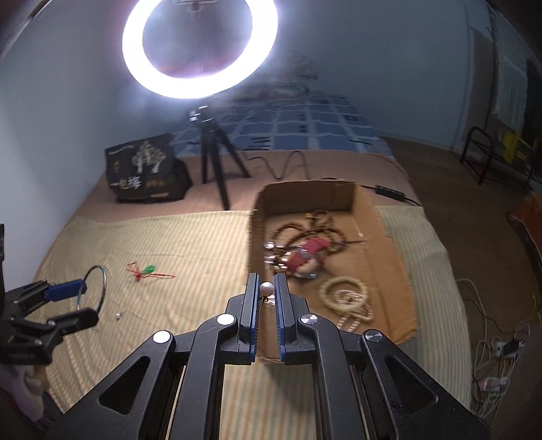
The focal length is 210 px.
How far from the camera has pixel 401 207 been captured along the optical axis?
1.153 feet

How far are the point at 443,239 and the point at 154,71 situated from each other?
3.610ft

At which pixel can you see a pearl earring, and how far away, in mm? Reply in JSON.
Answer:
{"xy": [266, 289], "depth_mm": 117}

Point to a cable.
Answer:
(286,165)

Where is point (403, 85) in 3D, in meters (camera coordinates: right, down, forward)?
(1.054, -1.073, 1.070)

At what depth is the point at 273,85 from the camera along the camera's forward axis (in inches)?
36.19

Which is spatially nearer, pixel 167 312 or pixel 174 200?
pixel 167 312

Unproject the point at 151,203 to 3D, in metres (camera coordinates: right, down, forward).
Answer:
(-0.282, -0.054, 0.453)

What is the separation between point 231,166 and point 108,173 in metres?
0.345

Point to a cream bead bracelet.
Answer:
(346, 296)

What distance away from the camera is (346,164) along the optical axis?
487mm

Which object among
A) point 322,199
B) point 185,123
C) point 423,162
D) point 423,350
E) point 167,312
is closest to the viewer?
point 423,350

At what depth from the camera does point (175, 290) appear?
0.280 metres

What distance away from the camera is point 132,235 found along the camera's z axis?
1.227ft

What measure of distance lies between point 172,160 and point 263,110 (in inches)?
29.58

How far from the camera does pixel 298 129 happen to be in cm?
72.5

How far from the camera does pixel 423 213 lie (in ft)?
1.097

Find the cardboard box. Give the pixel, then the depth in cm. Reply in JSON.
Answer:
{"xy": [400, 271], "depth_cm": 20.6}

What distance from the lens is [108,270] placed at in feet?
1.020

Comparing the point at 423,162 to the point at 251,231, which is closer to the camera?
the point at 251,231

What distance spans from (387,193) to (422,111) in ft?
5.085
